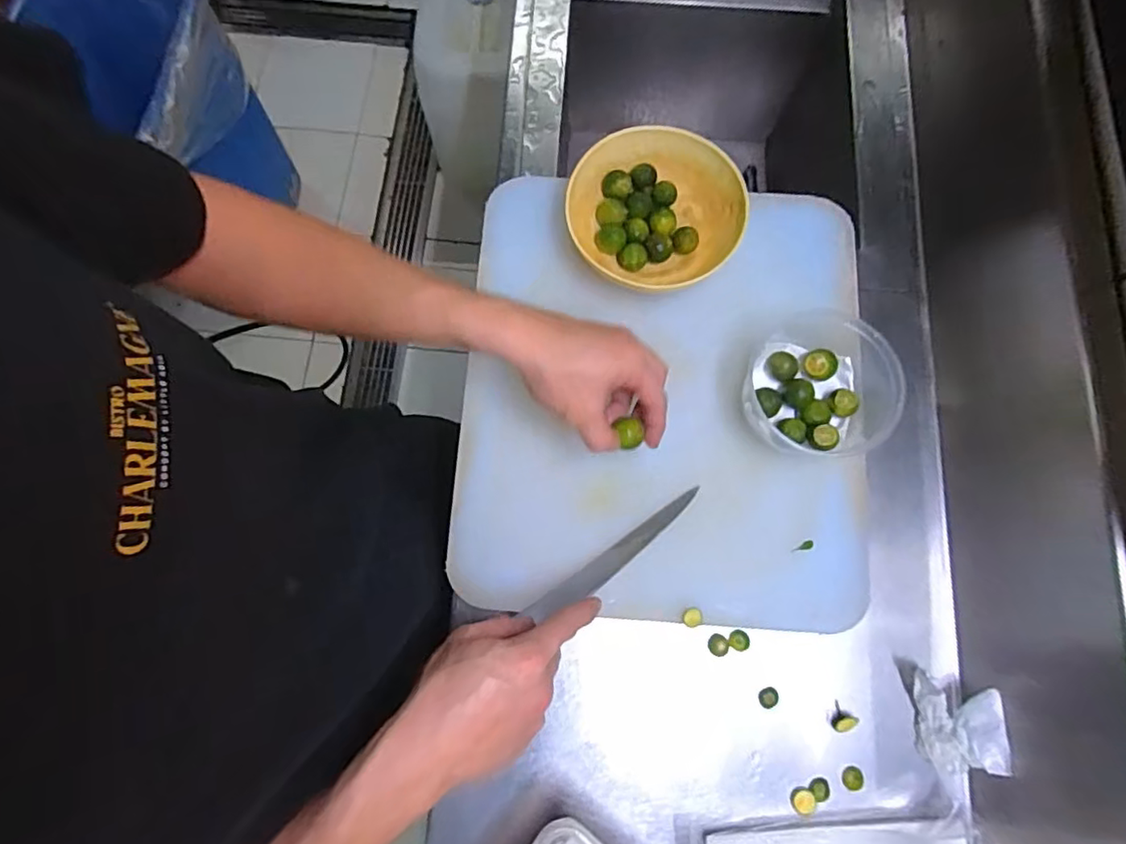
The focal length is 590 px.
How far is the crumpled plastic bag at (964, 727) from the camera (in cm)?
45.2
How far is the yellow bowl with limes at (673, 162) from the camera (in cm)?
52.1
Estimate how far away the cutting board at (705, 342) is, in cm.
51.2
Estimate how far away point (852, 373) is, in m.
0.449
